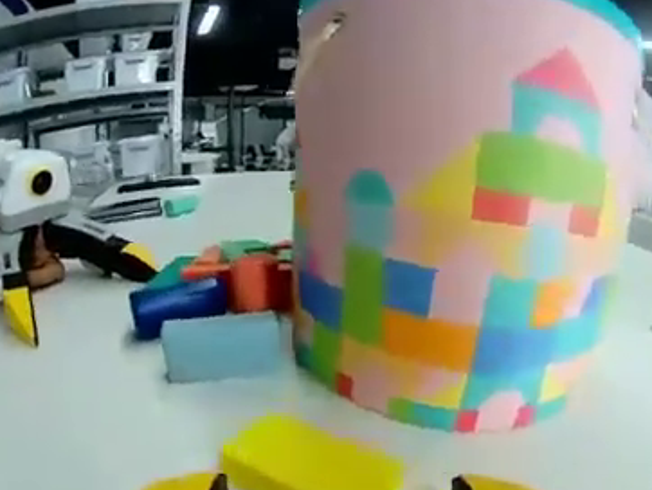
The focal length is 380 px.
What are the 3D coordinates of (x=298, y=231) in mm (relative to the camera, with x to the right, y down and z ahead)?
(-14, -7, 191)

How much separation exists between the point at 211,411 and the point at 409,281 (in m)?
0.105

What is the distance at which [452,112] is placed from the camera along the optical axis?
118 mm

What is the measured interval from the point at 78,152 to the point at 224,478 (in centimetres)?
236.7

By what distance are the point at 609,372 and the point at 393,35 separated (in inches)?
9.35

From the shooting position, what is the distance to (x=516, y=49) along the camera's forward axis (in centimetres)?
10.5

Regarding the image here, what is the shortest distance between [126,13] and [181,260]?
2370 mm

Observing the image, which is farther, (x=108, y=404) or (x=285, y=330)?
(x=285, y=330)

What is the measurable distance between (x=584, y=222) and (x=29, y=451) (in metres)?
0.250

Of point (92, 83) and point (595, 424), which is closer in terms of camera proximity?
point (595, 424)

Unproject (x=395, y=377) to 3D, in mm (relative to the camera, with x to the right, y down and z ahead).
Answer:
(29, 55, 149)

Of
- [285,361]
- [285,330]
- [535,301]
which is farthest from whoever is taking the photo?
[285,330]

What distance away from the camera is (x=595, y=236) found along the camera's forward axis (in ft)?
0.408

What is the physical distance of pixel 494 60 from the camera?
0.356 ft

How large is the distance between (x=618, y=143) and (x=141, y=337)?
10.41 inches

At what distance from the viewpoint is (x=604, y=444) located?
12.8 cm

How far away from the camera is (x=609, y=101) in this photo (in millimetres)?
109

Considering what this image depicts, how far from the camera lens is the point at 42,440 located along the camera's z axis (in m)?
0.117

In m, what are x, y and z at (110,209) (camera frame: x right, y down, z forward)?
(-0.365, -0.073, 0.572)

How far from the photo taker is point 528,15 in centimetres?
10.1

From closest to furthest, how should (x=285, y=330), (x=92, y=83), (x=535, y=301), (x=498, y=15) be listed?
(x=498, y=15)
(x=535, y=301)
(x=285, y=330)
(x=92, y=83)

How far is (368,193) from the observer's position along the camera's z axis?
0.142 metres

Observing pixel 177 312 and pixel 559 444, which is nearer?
pixel 559 444
